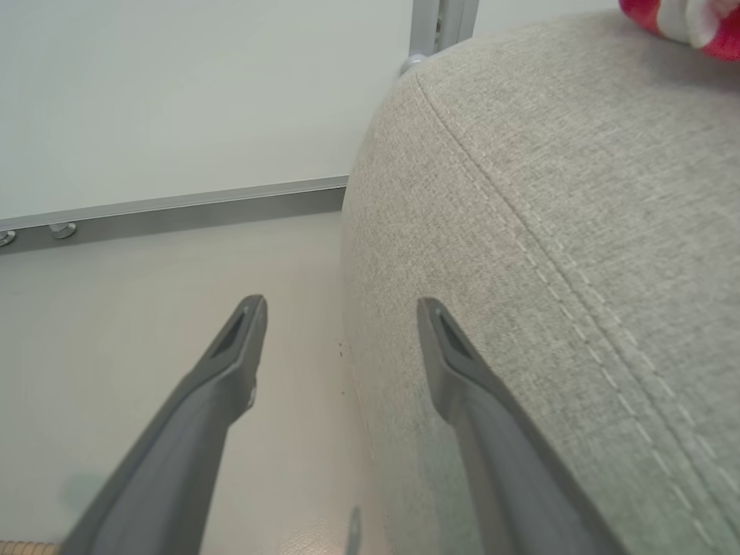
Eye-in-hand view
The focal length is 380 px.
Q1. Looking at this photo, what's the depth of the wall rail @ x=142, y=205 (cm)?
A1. 49.8 centimetres.

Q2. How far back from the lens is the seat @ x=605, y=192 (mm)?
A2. 114 millimetres.

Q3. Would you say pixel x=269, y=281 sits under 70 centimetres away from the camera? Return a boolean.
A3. True

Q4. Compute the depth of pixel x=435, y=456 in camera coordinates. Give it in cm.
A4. 12.9 centimetres.

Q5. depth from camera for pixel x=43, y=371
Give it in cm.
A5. 39.9 centimetres.

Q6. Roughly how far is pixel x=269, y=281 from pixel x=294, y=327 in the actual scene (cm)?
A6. 8.4 centimetres.

